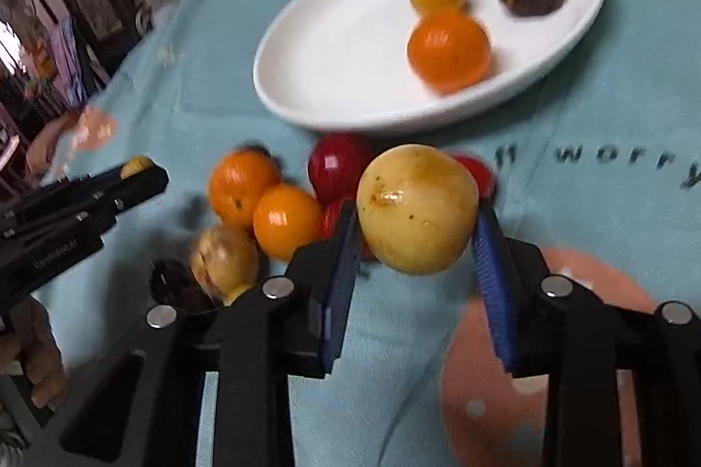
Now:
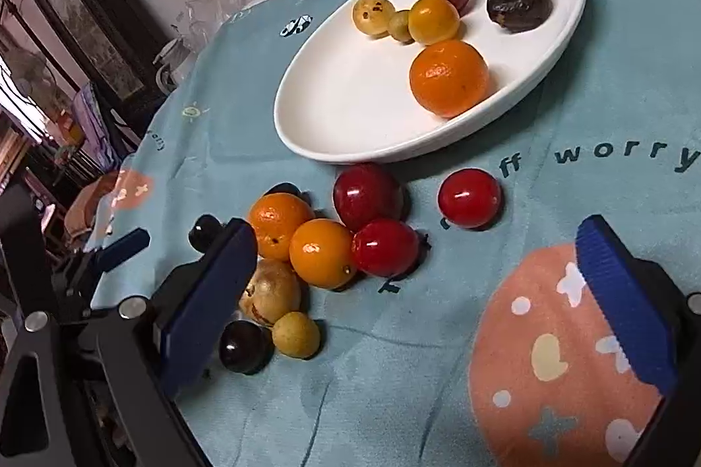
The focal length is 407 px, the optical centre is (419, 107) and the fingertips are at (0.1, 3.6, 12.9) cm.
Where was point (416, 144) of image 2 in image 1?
[405, 121]
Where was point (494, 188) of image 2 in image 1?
[486, 179]
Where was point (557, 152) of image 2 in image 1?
[557, 150]
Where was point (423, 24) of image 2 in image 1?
out of view
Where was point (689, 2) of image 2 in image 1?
out of view
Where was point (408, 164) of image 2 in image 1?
[394, 141]
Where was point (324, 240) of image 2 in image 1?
[292, 210]
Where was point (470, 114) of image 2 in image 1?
[468, 96]
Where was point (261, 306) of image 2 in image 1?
[215, 275]
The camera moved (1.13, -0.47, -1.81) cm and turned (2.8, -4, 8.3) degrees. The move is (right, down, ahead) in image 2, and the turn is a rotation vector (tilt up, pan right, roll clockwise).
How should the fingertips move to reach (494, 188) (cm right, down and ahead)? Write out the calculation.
Same point in image 1: (486, 179)
Lens distortion: small
Without the rotation = (486, 179) rotated by (-2.8, 4, -8.3) degrees = (528, 188)
Shift in x = 528 − 494 = 34 px
Pixels from centre = 528 − 419 = 109 px
Depth = (focal length × move right − pixels from centre × move ahead) ÷ shift = (407 × 1.13 − 109 × (-1.81)) ÷ 34 = (459.91 − (-197.29)) ÷ 34 = 657.2 ÷ 34 = 19.3 cm
Right of the camera ≈ 3.6 cm
Down from the camera ≈ 4.0 cm
Offset = (right, down, depth) − fingertips = (3.6, 4.0, 19.3) − (0.1, 3.6, 12.9) = (3.5, 0.4, 6.4) cm
Between the fingers? no
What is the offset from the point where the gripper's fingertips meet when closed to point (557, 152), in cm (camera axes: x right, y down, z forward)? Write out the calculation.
Same point in image 1: (557, 150)
Lens distortion: small
Without the rotation = (557, 150) rotated by (-2.8, 4, -8.3) degrees = (597, 148)
Shift in x = 597 − 557 = 40 px
Pixels from centre = 597 − 419 = 178 px
Depth = (focal length × move right − pixels from centre × move ahead) ÷ shift = (407 × 1.13 − 178 × (-1.81)) ÷ 40 = (459.91 − (-322.18)) ÷ 40 = 782.09 ÷ 40 = 19.6 cm
Right of the camera ≈ 7.0 cm
Down from the camera ≈ 2.3 cm
Offset = (right, down, depth) − fingertips = (7.0, 2.3, 19.6) − (0.1, 3.6, 12.9) = (6.9, -1.3, 6.7) cm
Between the fingers? no
